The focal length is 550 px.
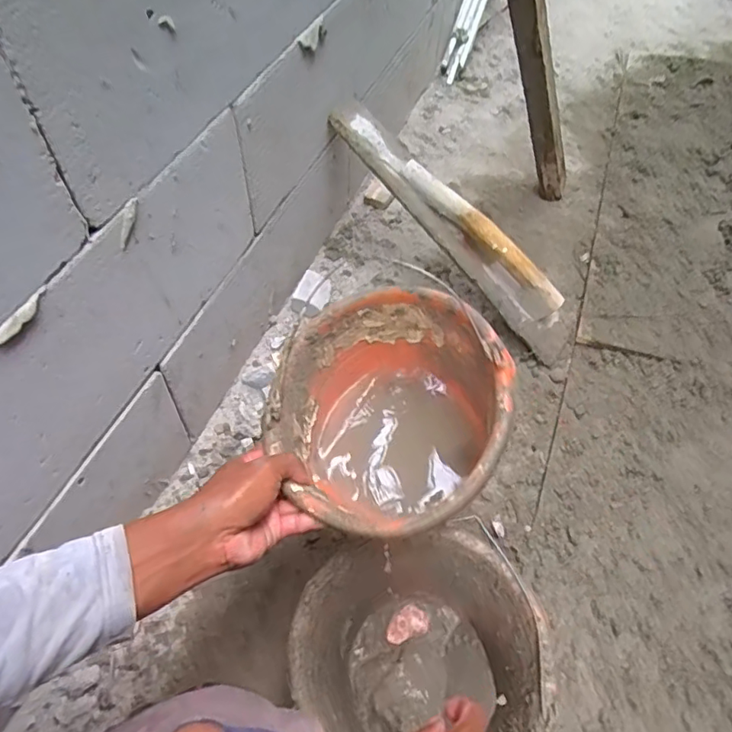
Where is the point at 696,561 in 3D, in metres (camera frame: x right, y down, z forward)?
(0.437, 0.258, 0.728)

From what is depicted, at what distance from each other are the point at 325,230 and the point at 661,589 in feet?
2.612

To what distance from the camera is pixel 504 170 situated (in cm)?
130.6

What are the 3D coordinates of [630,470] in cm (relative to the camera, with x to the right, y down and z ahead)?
(39.1, 15.5, 81.4)

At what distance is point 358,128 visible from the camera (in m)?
0.894

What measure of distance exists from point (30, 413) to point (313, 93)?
0.589 metres

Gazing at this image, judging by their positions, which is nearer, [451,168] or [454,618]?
[454,618]

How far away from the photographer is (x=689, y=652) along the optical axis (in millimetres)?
663

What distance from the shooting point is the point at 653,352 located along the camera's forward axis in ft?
3.065

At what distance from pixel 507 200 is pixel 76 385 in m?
0.998

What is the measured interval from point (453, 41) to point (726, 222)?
860 mm

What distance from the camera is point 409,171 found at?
915 mm

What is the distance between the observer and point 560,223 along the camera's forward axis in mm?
1179

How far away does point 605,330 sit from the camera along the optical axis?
97.6cm

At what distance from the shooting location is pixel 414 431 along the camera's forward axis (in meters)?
0.649

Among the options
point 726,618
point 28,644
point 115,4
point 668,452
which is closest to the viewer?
point 28,644

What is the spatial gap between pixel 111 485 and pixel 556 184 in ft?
3.373

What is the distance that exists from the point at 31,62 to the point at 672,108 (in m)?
1.532

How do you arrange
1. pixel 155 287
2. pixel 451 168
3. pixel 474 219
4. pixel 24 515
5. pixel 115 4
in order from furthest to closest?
pixel 451 168, pixel 474 219, pixel 155 287, pixel 24 515, pixel 115 4

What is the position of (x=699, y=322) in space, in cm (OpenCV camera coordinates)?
(57.7, -7.5, 95.4)

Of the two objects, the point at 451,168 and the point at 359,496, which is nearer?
the point at 359,496

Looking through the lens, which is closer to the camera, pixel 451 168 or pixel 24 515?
pixel 24 515

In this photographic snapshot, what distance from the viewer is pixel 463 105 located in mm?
1474
